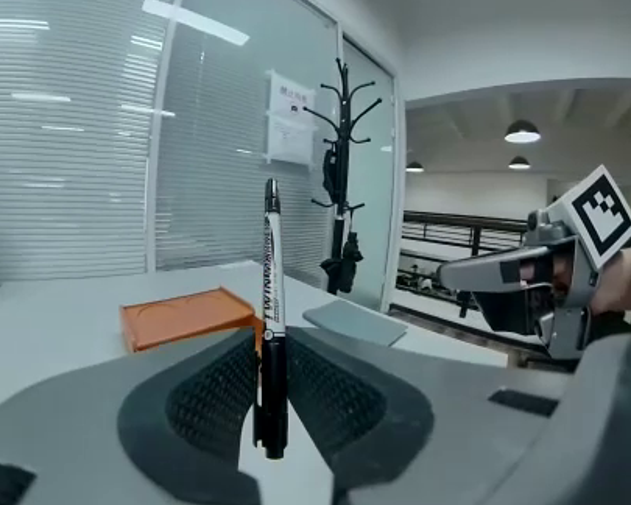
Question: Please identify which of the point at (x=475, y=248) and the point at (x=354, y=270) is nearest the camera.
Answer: point at (x=354, y=270)

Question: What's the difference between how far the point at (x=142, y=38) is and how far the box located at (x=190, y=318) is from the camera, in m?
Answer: 0.096

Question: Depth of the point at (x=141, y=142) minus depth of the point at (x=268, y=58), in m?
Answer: -0.310

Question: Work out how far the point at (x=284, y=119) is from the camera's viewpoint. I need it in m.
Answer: 1.106

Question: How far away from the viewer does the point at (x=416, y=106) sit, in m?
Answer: 2.299

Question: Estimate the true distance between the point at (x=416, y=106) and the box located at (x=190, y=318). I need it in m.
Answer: 2.919

